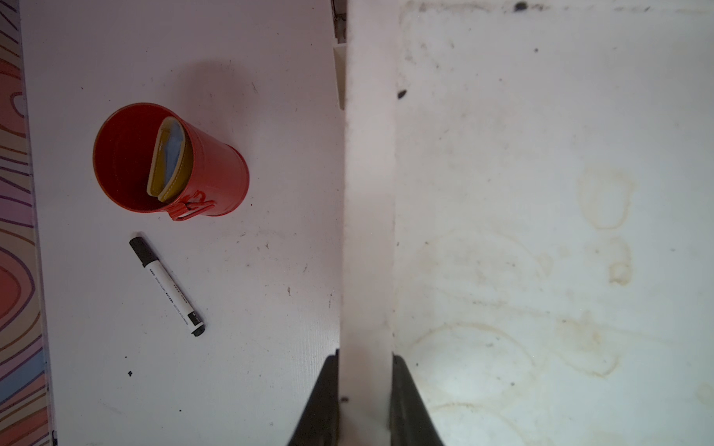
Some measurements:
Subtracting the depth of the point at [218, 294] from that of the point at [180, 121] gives -114 millimeters.
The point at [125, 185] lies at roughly 258 millimeters from the camera.
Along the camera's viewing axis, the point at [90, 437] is 361 millimeters out.
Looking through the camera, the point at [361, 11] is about 73 millimeters away.
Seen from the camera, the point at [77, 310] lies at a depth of 361 millimeters.
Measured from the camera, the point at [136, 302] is 357 millimeters away.
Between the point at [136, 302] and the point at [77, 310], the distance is 84 millimeters.
